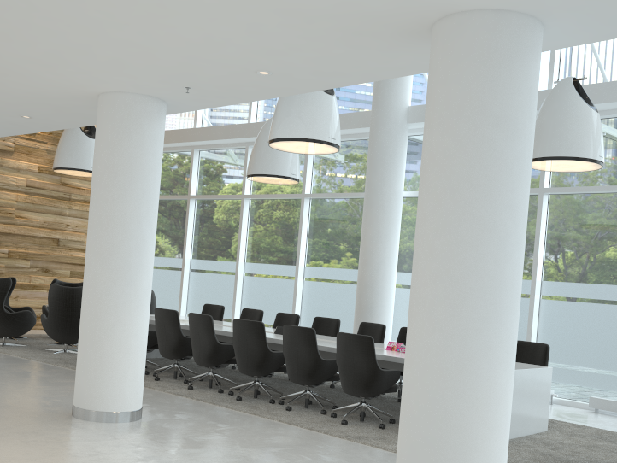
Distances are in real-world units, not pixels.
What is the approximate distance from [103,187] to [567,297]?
736 centimetres

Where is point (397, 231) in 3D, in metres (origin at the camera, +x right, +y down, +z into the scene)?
(1.50, 0.01, 12.88)

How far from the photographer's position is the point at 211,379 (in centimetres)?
952

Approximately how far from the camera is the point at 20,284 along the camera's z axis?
1560 cm

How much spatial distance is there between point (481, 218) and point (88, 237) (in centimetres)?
416

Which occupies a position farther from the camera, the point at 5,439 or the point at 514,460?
the point at 514,460

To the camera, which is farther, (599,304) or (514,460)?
(599,304)

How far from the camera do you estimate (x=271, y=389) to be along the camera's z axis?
911 cm

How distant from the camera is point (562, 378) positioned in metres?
11.3

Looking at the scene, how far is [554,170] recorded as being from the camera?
9503mm

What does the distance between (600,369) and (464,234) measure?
7599 mm

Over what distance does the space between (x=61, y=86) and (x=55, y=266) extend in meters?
9.95

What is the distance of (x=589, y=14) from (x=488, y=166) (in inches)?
40.2

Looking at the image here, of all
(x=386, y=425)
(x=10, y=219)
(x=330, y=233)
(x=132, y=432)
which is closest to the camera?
(x=132, y=432)

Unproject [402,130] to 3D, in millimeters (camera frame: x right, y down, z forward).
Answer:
(1574, -1685, 12937)

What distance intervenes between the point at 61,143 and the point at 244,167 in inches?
157

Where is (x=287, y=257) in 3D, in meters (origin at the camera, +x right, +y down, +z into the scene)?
(-0.42, 0.52, 15.09)

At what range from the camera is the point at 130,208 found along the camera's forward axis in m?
7.07

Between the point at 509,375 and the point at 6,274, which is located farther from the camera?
the point at 6,274

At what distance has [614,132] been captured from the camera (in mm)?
11273

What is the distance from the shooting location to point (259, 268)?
1552cm

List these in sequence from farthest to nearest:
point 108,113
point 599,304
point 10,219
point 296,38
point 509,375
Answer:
point 10,219 → point 599,304 → point 108,113 → point 296,38 → point 509,375

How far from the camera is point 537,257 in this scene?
11648mm
